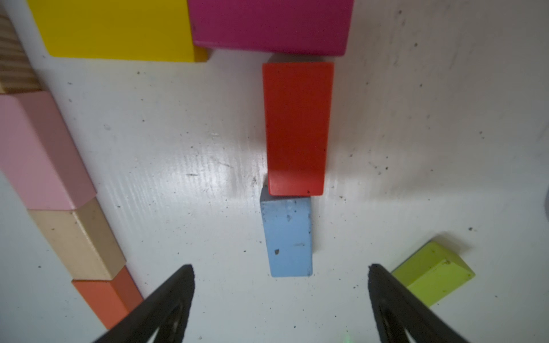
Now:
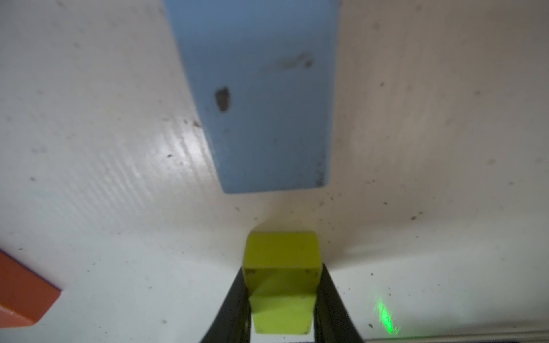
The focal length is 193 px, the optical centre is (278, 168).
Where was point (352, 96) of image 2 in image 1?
[326, 238]
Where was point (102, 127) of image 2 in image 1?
[222, 240]
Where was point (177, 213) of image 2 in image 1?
[239, 274]
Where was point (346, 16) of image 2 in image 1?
[323, 217]
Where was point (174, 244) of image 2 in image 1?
[231, 289]
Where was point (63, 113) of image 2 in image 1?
[210, 234]
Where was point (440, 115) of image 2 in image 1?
[362, 248]
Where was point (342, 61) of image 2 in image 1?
[322, 228]
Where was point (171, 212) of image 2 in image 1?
[236, 274]
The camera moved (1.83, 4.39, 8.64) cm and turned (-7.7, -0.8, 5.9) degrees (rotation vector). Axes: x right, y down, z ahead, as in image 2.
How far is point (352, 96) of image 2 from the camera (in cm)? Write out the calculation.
In image 1: (326, 238)
Lens distortion: small
With the camera's turn undone = (326, 238) rotated by (7.7, 0.8, -5.9) degrees = (332, 205)
Disparity in y = 205 - 96 = 109 px
Pixels from centre = 205 - 168 = 37 px
Depth = (focal length × move down - pixels from centre × move ahead) / disparity = (193 × 4.39 - 37 × 8.64) / 109 = (847.27 - 319.68) / 109 = 527.59 / 109 = 4.8 cm
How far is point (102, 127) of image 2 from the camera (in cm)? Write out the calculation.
In image 1: (222, 240)
Lens distortion: small
With the camera's turn undone = (222, 240) rotated by (7.7, 0.8, -5.9) degrees = (233, 216)
Disparity in x = 233 - 102 = 131 px
Pixels from centre = 233 - 278 = -45 px
Depth = (focal length × move right - pixels from centre × move ahead) / disparity = (193 × 1.83 - (-45) × 8.64) / 131 = (353.19 - (-388.8)) / 131 = 741.99 / 131 = 5.7 cm
